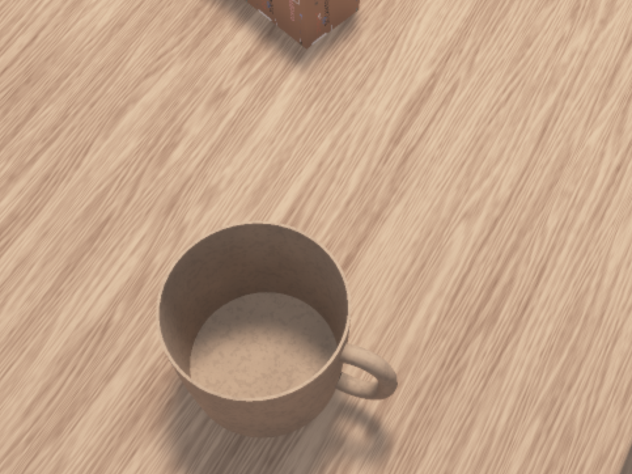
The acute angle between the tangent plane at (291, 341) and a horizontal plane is 0 deg.
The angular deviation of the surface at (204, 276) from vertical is 3 deg.
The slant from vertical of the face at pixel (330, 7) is 0 deg.
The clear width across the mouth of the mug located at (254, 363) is 9.5 cm.
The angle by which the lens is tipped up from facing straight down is 28 deg.
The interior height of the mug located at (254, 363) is 7.8 cm.
